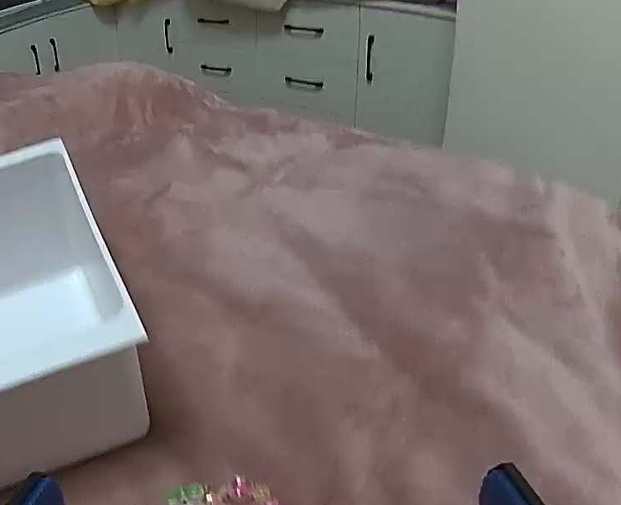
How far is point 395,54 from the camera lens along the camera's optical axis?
1.320m

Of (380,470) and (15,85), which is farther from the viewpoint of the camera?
(15,85)

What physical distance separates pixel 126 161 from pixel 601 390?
0.437m

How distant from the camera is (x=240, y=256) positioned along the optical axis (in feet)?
1.163

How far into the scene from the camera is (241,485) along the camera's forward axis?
0.725ft

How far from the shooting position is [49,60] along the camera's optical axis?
5.364ft

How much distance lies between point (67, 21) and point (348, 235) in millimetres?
1793

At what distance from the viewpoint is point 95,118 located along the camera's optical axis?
21.66 inches

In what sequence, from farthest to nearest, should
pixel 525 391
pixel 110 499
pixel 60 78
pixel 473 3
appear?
pixel 473 3, pixel 60 78, pixel 525 391, pixel 110 499

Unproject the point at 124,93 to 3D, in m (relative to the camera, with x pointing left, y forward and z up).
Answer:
(0.226, 0.590, 0.203)

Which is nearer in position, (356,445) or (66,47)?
(356,445)

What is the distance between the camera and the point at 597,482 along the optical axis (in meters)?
0.195

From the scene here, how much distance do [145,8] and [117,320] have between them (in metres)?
1.853

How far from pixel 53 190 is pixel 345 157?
0.938 feet

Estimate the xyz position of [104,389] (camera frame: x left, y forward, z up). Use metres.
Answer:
(0.092, 0.211, -0.060)

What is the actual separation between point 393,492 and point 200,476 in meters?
0.093

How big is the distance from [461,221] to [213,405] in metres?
0.230

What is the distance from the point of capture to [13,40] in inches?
58.40

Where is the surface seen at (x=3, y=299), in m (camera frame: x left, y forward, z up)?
(0.218, 0.319, -0.028)

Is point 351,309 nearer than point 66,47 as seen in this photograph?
Yes

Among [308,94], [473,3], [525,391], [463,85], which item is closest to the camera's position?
[525,391]

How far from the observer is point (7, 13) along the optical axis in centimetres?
187.3

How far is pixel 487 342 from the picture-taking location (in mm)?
269
